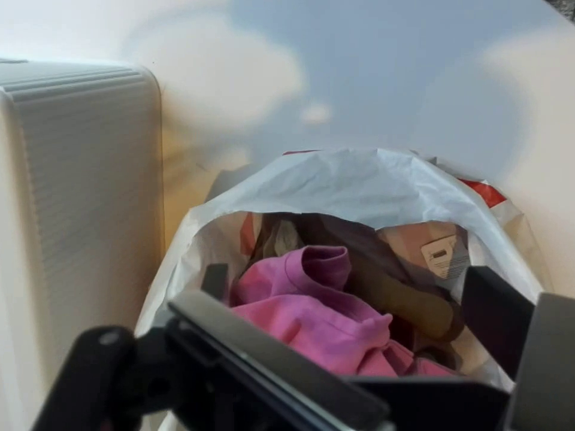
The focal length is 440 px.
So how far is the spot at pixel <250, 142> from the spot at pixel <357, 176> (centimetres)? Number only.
11.1
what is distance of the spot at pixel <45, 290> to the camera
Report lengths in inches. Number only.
10.4
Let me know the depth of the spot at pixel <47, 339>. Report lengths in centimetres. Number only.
27.2
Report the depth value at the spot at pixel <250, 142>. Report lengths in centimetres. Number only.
37.6
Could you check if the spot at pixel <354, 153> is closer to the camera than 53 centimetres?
Yes.
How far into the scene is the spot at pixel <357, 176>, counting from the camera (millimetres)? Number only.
309
